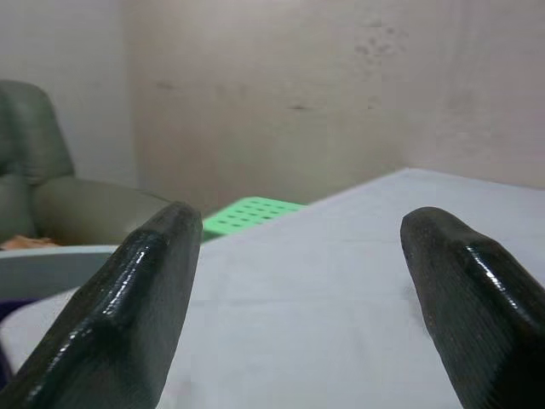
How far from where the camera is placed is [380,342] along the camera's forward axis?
0.24 m

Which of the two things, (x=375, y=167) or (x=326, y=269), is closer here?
(x=326, y=269)

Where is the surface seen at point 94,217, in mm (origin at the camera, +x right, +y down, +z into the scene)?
(-463, 42, 894)

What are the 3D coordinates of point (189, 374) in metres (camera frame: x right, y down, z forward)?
(-0.050, 0.106, 0.210)

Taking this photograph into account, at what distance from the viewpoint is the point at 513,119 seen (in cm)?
78.0

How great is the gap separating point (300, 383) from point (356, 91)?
75.9 centimetres

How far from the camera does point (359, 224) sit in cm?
45.6

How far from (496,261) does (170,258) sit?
65mm

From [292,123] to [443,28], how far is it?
419mm

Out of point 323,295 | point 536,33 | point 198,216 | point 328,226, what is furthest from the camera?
point 536,33

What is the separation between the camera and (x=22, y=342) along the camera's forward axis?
23.4cm

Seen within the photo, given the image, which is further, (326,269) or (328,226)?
(328,226)

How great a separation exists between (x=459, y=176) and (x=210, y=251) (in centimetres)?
68.0

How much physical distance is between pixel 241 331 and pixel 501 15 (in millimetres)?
899

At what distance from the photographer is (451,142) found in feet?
2.61

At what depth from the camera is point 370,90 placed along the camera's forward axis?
82.2 cm

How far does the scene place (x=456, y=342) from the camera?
0.236ft

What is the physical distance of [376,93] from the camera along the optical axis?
817mm

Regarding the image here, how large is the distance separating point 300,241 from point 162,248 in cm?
33.5

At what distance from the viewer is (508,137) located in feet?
2.58

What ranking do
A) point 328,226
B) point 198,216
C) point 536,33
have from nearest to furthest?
point 198,216 → point 328,226 → point 536,33

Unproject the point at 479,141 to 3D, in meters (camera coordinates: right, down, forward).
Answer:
(0.483, -0.139, 0.792)
